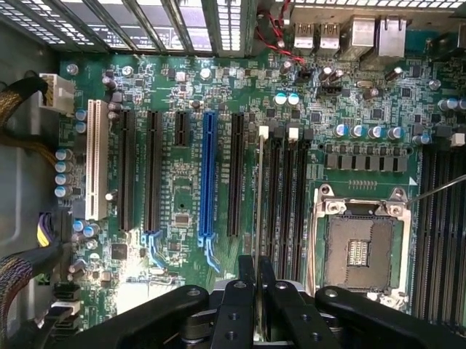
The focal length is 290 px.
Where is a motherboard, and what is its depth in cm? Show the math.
Position in the image: (199, 163)
Edges: (56, 189), (422, 171)
Size in the image = √((422 − 56)² + (189 − 171)²) = 366 px
Physical size ≈ 27.3 cm
Distance from the camera = focal length × physical size / size in the image = 290 × 27.3 / 366 = 21.6 cm
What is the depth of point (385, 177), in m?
0.215
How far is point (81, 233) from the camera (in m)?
0.214
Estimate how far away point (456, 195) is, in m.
0.213
